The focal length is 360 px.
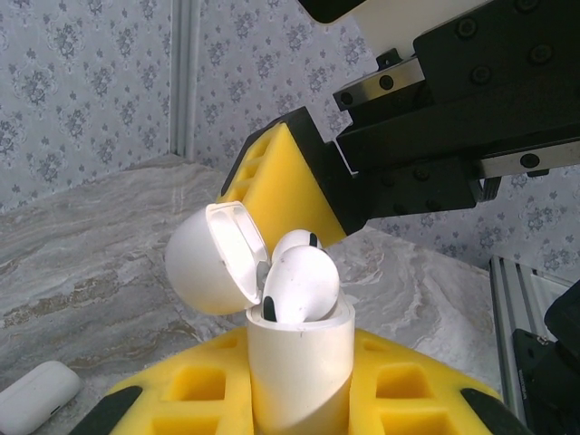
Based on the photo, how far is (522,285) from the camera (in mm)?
604

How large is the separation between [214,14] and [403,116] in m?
0.741

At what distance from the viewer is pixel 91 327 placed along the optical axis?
378 mm

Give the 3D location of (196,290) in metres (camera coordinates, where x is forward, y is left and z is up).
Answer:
(0.079, 0.020, -0.016)

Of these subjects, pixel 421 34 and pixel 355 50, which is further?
pixel 355 50

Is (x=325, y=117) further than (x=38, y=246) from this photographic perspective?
Yes

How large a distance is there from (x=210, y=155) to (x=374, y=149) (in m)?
0.783

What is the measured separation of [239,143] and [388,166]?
72.6 cm

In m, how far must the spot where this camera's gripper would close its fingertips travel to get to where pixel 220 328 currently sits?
0.340

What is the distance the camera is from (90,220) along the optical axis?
54.1 cm

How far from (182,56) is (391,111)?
29.72 inches

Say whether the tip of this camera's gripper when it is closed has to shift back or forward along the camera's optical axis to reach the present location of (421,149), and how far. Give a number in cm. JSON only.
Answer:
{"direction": "forward", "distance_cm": 2.8}

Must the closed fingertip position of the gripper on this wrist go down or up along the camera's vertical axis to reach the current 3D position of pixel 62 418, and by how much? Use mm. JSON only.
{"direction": "down", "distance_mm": 134}

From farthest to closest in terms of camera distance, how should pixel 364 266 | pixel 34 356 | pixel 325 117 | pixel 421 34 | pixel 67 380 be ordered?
1. pixel 325 117
2. pixel 364 266
3. pixel 34 356
4. pixel 67 380
5. pixel 421 34

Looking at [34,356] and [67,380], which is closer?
[67,380]

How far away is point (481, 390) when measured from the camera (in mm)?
66

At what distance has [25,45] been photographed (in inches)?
19.27

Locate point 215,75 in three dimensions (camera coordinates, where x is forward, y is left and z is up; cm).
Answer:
(78.0, 16.1, 31.2)

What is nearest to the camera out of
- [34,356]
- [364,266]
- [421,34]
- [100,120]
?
[421,34]

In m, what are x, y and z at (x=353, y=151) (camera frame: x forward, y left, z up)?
(0.136, -0.025, 0.025)

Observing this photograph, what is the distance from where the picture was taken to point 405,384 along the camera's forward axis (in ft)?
0.230

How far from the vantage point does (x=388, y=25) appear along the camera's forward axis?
0.336ft

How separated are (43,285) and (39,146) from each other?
26.1 centimetres

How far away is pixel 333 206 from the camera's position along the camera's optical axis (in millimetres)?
146

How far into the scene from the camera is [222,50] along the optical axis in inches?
29.50

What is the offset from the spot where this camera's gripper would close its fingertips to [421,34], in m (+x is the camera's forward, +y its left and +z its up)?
(0.006, -0.036, 0.086)

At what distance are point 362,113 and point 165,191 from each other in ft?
1.934
